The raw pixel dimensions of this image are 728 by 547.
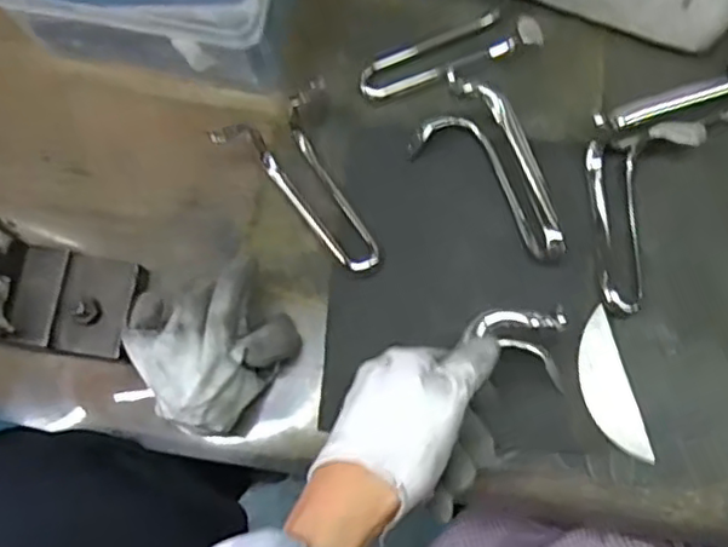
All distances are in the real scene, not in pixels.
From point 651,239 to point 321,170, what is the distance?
0.739 ft

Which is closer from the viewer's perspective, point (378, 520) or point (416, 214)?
point (378, 520)

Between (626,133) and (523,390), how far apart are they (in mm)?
185

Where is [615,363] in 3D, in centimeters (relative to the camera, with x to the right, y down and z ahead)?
(16.2, 5.8, 47.2)

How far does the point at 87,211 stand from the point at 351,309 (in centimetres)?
19.5

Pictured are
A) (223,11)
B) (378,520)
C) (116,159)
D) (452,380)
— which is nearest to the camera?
(378,520)

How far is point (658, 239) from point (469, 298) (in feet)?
0.446

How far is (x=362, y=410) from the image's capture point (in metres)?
0.365

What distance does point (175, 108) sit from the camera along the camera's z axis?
55.5cm

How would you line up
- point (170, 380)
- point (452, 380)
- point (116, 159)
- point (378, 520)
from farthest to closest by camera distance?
point (116, 159)
point (170, 380)
point (452, 380)
point (378, 520)

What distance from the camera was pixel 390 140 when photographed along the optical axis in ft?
1.711

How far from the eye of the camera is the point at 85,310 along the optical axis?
0.482 meters

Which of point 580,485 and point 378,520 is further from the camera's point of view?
point 580,485

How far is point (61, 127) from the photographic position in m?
0.564

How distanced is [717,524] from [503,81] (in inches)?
12.97

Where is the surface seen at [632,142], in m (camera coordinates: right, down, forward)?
(0.179, -0.087, 0.503)

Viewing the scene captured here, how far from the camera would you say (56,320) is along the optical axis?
1.610ft

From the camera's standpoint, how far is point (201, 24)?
48.8 cm

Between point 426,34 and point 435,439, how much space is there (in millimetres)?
320

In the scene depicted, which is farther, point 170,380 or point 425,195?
point 425,195

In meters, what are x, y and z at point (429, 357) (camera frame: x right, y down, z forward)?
(0.034, 0.044, 0.391)

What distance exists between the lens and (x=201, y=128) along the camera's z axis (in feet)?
1.794

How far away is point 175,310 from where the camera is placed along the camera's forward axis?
1.471 feet
